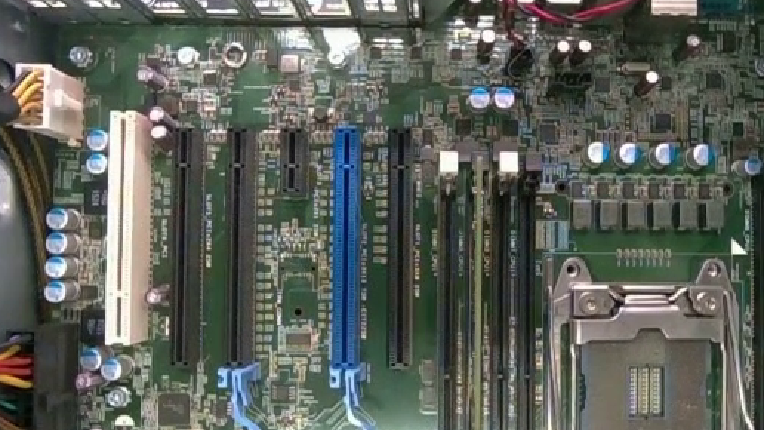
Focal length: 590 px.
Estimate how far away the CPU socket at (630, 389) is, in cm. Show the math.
Real size ≈ 7.8 cm
Opposite edges: (548, 389), (744, 389)
Apparent size = 744 − 548 = 196 px
Depth = focal length × real size ÷ apparent size = 590 × 7.8 ÷ 196 = 23.5 cm
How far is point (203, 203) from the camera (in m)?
0.224
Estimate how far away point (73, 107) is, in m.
0.217
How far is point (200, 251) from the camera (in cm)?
22.4
